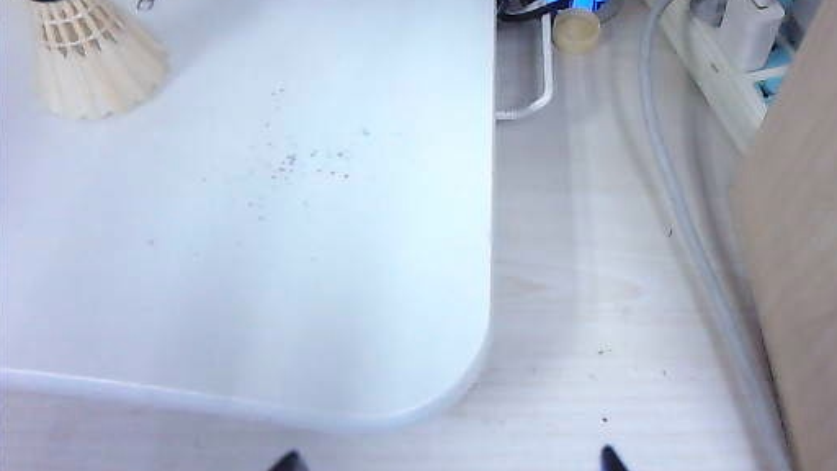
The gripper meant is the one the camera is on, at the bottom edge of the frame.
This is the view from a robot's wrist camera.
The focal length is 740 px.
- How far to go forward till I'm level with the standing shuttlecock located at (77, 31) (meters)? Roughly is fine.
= 0.25
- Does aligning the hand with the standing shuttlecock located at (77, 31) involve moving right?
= No.
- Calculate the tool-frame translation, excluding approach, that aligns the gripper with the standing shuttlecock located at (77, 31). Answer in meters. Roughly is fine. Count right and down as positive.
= (-0.19, 0.04)
